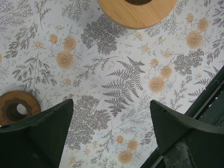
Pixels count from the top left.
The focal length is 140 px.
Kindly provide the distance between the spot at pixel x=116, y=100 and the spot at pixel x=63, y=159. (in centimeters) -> 21.5 centimeters
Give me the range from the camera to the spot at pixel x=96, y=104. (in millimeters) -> 349 millimeters
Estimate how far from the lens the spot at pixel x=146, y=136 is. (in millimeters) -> 370 millimeters
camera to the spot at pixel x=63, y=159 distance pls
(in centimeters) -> 36.4 centimeters
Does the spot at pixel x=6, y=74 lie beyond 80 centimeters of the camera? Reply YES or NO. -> NO
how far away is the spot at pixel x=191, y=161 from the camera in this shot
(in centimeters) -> 7.2 centimeters
